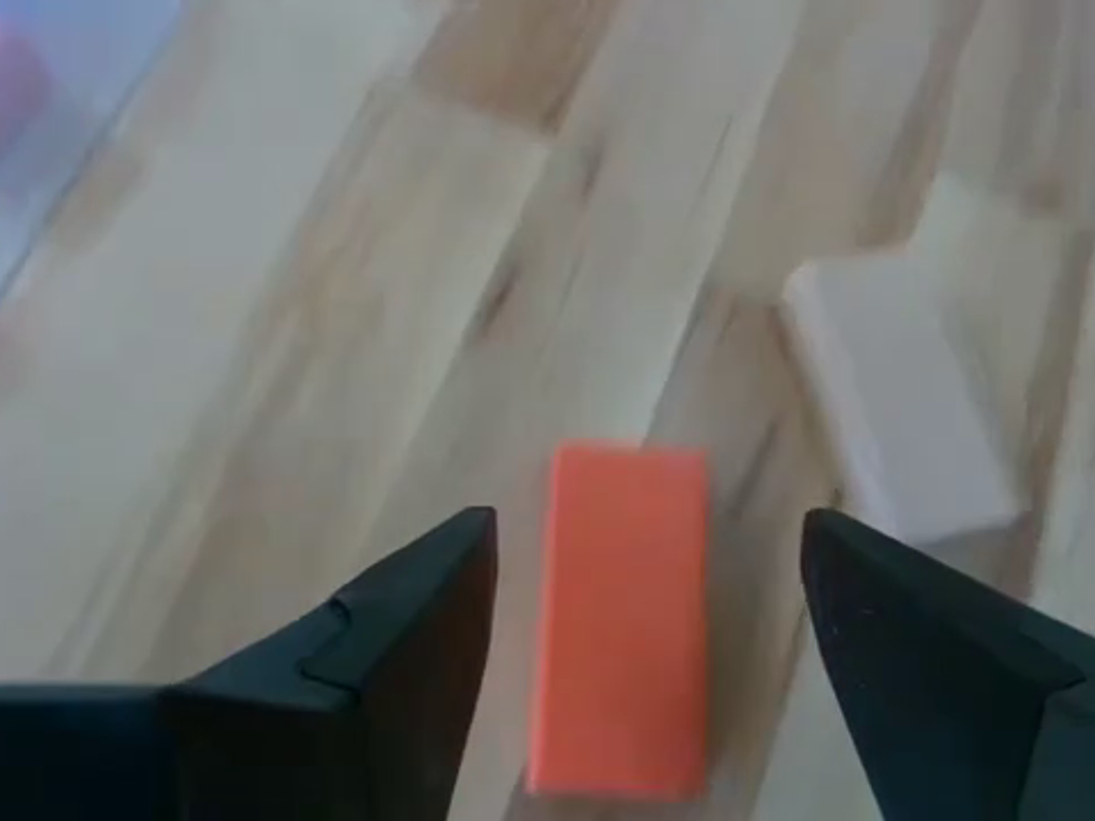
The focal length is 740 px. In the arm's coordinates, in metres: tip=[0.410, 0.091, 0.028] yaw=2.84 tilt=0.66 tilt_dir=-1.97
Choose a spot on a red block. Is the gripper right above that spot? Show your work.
Red block: at (626, 616)
Where the gripper would land: (642, 565)
Error right in the image ≈ -0.002 m
Error up in the image ≈ -0.009 m
Image right, in the arm's axes = (cos(yaw), sin(yaw)) = (cos(2.84), sin(2.84)) = (-0.955, 0.297)
Image up, in the arm's axes = (-sin(yaw), cos(yaw)) = (-0.297, -0.955)
Move = error right × image right + error up × image up = -0.002 × (-0.955, 0.297) + (-0.009) × (-0.297, -0.955) = (0.005, 0.008) m
Goal = tip + move = (0.410, 0.091) + (0.005, 0.008) = (0.415, 0.099) m
Distance to move = √(0.005² + 0.008²) = 0.009 m
Lined up (within 0.02 m)? 0.009 < 0.02, so yes
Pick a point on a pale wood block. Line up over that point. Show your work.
Pale wood block: at (899, 397)
Where the gripper would land: (642, 565)
Error right in the image ≈ 0.058 m
Error up in the image ≈ 0.037 m
Image right, in the arm's axes = (cos(yaw), sin(yaw)) = (cos(2.84), sin(2.84)) = (-0.955, 0.297)
Image up, in the arm's axes = (-sin(yaw), cos(yaw)) = (-0.297, -0.955)
Move = error right × image right + error up × image up = 0.058 × (-0.955, 0.297) + 0.037 × (-0.297, -0.955) = (-0.066, -0.018) m
Goal = tip + move = (0.410, 0.091) + (-0.066, -0.018) = (0.344, 0.073) m
Distance to move = √((-0.066)² + (-0.018)²) = 0.068 m
Already lined up (within 0.02 m)? 0.068 ≥ 0.02, so no
